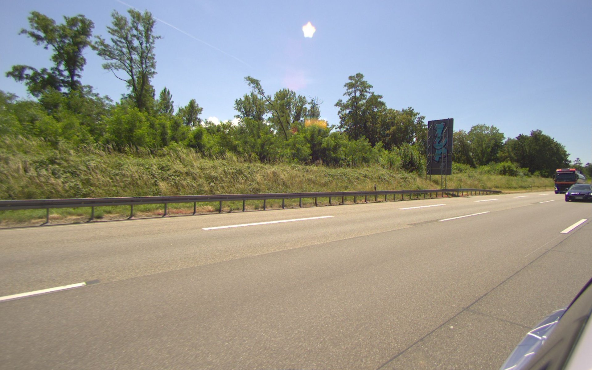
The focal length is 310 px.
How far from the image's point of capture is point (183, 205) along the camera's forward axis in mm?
14681

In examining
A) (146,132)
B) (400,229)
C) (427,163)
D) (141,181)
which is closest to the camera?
(400,229)

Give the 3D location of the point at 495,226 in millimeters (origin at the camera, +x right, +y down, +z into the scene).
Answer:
(6837, 1448, 10272)

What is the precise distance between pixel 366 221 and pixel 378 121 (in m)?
54.8

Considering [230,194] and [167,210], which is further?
[230,194]

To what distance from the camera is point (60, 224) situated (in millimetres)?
10658

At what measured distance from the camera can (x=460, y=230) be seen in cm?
924

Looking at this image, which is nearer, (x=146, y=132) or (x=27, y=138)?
(x=27, y=138)

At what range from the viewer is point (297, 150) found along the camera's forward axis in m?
29.1

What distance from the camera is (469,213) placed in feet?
46.1

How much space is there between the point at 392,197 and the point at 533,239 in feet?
58.7

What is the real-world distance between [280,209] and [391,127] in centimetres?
5870

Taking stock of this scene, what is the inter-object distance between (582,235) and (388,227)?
5105 mm

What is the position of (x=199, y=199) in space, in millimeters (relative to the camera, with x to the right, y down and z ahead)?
(-4298, 798, 14185)

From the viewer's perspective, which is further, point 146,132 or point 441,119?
point 441,119

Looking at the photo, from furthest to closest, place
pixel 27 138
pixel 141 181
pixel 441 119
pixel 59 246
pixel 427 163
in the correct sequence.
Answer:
pixel 427 163 → pixel 441 119 → pixel 27 138 → pixel 141 181 → pixel 59 246

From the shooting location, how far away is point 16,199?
11532 mm

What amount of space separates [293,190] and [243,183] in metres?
3.55

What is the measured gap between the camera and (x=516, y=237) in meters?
8.23

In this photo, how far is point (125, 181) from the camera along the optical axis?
14.4 metres

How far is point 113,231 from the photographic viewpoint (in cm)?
907

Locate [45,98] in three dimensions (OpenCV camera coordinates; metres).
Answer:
(-22.23, -7.21, 27.60)

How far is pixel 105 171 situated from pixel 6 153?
13.1 feet
